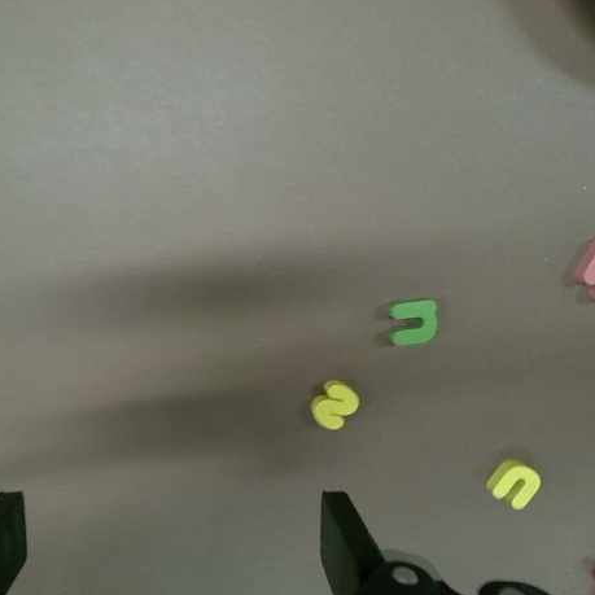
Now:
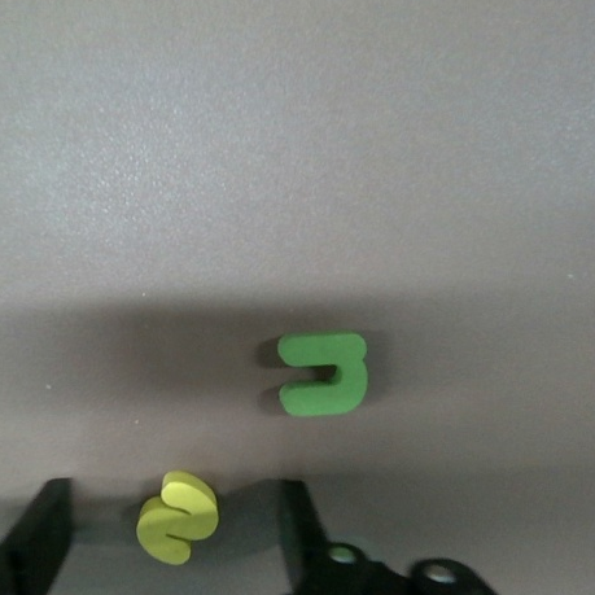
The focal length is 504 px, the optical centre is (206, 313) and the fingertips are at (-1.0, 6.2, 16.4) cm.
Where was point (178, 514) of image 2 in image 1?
[336, 402]
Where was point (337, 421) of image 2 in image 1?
[420, 348]
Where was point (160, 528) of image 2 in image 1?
[326, 410]
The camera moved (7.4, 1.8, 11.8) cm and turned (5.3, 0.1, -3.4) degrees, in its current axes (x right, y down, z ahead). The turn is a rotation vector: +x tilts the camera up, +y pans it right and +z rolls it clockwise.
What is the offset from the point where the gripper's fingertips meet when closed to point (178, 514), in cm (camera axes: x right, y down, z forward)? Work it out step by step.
Match in image 1: (336, 402)
Lens distortion: small
With the camera's turn undone = (336, 402) rotated by (-5.3, -0.1, 3.4) degrees = (331, 459)
Parallax in x = 331 - 178 = 153 px
Pixels from centre = 331 - 206 = 125 px
Depth = (focal length * move right - pixels from centre * move ahead) / parallax = (504 * 7.4 - 125 * 11.8) / 153 = (3729.6 - 1475) / 153 = 2254.6 / 153 = 14.7 cm
Right of the camera = (x - centre x) * depth / focal length = (178 - 206) * 14.7 / 504 = -0.8 cm
Down from the camera = (y - centre y) * depth / focal length = (514 - 313) * 14.7 / 504 = 5.9 cm
From the fingertips = (right, down, depth) - fingertips = (-0.8, 5.9, 14.7) - (-1.0, 6.2, 16.4) = (0.2, -0.3, -1.7) cm
If I closed now, would that point be between the fingertips? yes
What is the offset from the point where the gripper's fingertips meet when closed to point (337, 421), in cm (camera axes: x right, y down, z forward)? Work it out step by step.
Match in image 1: (420, 348)
Lens distortion: small
With the camera's turn undone = (420, 348) rotated by (-5.3, -0.1, 3.4) degrees = (418, 408)
Parallax in x = 418 - 337 = 81 px
Pixels from centre = 418 - 206 = 212 px
Depth = (focal length * move right - pixels from centre * move ahead) / parallax = (504 * 7.4 - 212 * 11.8) / 81 = (3729.6 - 2501.6) / 81 = 1228 / 81 = 15.2 cm
Right of the camera = (x - centre x) * depth / focal length = (337 - 206) * 15.2 / 504 = 4.0 cm
Down from the camera = (y - centre y) * depth / focal length = (421 - 313) * 15.2 / 504 = 3.3 cm
From the fingertips = (right, down, depth) - fingertips = (4.0, 3.3, 15.2) - (-1.0, 6.2, 16.4) = (5.0, -2.9, -1.2) cm
If I closed now, would that point be between the fingertips? no
